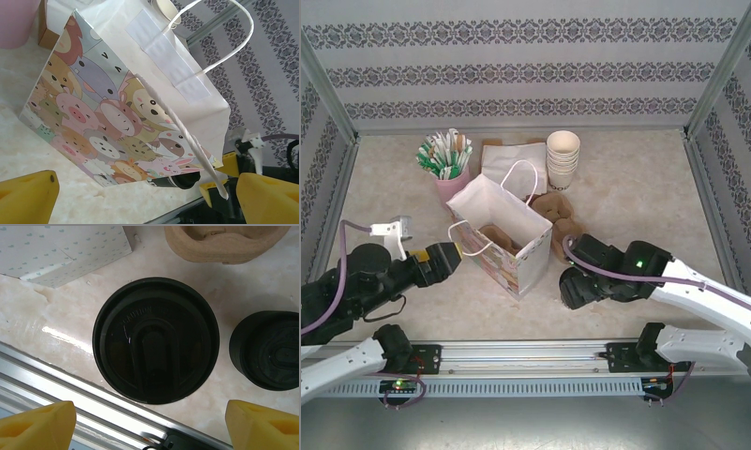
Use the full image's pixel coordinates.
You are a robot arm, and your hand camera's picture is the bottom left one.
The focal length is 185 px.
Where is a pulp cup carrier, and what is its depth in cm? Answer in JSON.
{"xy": [229, 242], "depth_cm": 14.1}
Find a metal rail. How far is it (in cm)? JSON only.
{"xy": [69, 375], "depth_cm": 25.1}
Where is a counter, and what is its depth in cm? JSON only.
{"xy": [60, 319], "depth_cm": 24.0}
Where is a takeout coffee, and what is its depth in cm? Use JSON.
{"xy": [156, 340], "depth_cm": 11.3}
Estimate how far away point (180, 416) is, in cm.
25.2
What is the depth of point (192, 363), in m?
0.123
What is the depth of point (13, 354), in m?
0.250
